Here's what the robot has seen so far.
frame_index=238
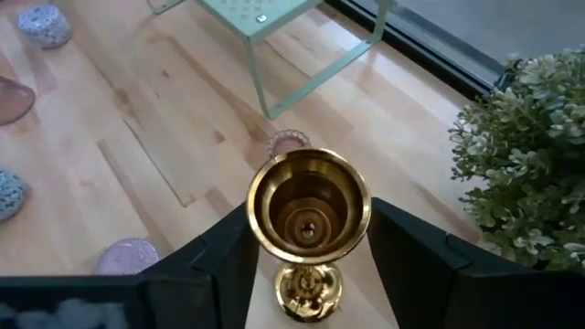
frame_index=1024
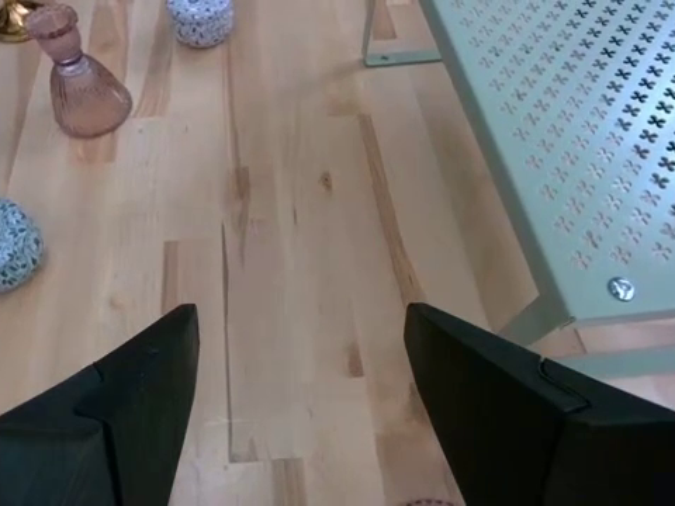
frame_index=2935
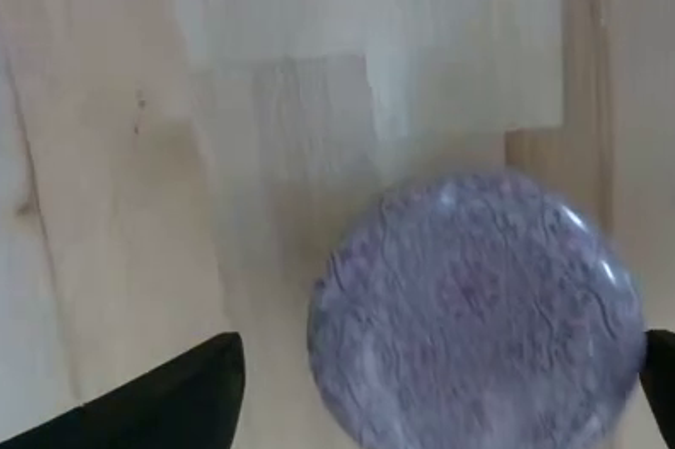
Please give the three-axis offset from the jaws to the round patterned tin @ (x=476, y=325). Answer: 2mm right; 13mm up; 8mm back
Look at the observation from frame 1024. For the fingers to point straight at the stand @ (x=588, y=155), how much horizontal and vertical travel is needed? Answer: 128mm right; 26mm up
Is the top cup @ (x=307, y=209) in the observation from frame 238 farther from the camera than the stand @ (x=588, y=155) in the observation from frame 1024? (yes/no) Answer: No
